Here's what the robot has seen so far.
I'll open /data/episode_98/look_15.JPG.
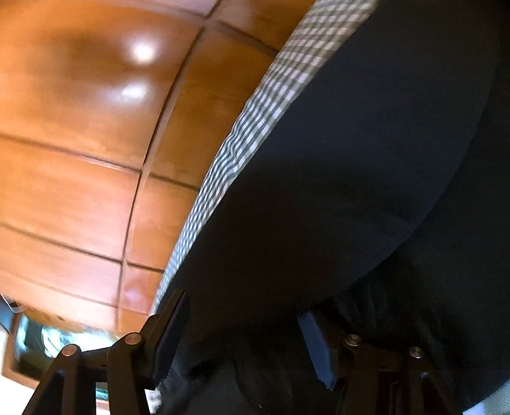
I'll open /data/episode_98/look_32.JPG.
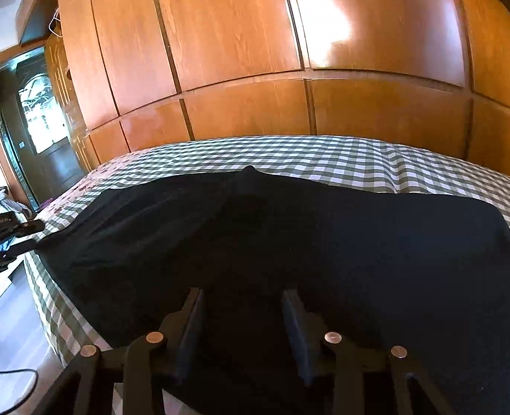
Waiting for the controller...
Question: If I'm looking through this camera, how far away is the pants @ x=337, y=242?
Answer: 18.5 centimetres.

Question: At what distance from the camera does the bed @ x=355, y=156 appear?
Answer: 36.9 centimetres.

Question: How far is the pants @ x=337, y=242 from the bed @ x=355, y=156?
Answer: 24.4 centimetres.

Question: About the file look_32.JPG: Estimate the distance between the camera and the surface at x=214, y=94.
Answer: 60.0 centimetres.

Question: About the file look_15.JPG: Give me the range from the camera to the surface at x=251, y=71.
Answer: 44.5 centimetres.

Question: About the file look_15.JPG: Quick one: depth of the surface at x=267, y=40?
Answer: 40.4 centimetres.

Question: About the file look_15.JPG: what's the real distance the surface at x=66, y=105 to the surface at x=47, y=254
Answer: 57.9 centimetres.

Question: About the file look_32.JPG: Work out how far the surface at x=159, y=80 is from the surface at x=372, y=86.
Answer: 62.7 centimetres.

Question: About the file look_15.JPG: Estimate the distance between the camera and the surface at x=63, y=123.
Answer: 39.7 centimetres.

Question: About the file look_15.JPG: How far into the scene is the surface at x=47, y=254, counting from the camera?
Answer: 58.9 centimetres.

